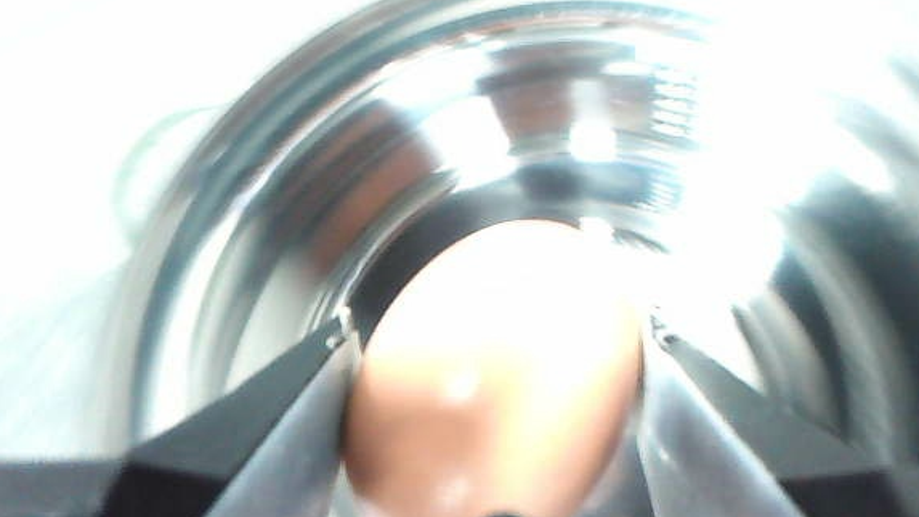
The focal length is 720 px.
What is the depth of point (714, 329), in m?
0.256
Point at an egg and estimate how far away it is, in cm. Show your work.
Pixel: (497, 368)
Edge pixels: (383, 321), (600, 475)
Apparent span = √((600 − 383)² + (475 − 321)²) = 266 px
True span ≈ 4.1 cm
Distance = focal length × true span / apparent span = 720 × 4.1 / 266 = 11.1 cm
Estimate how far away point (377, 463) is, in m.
0.104
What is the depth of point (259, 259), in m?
0.209
